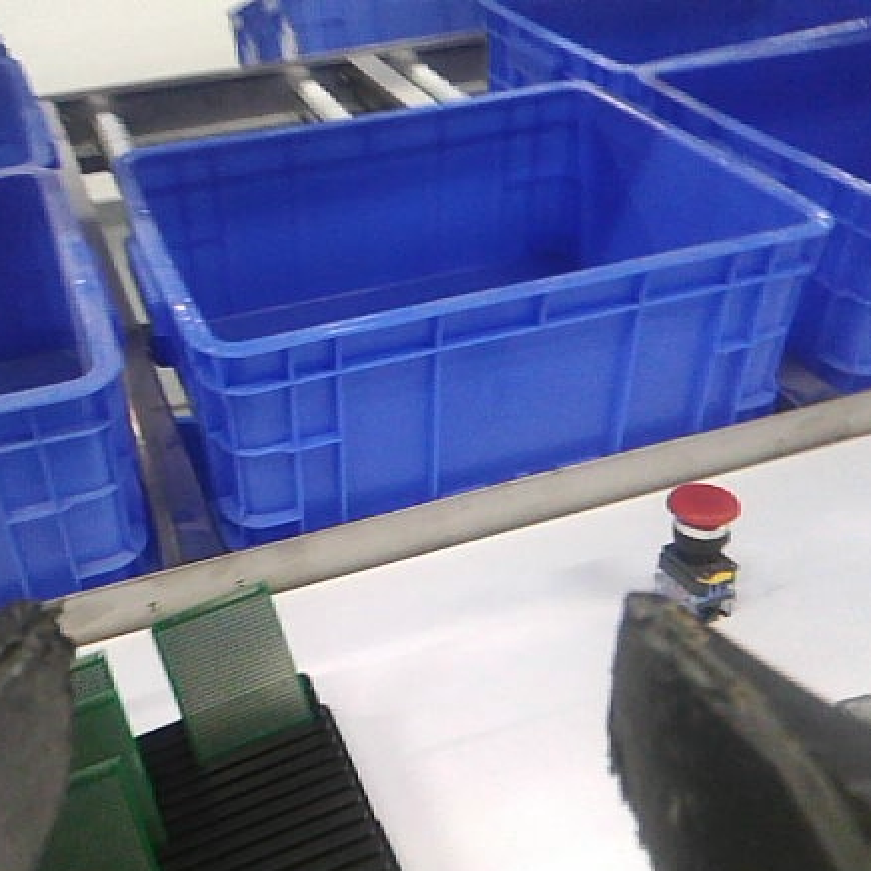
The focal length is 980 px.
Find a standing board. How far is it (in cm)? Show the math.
Location: (230, 670)
Edges: (203, 604), (261, 741)
Apparent size = sqrt((261 - 203)^2 + (741 - 604)^2) = 149 px
Physical size: about 7.5 cm
Depth = focal length * physical size / apparent size = 980 * 7.5 / 149 = 49.3 cm
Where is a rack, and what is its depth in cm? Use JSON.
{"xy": [286, 838], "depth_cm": 43.1}
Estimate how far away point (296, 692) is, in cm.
48.2
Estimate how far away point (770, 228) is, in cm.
68.0
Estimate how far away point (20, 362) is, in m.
0.815
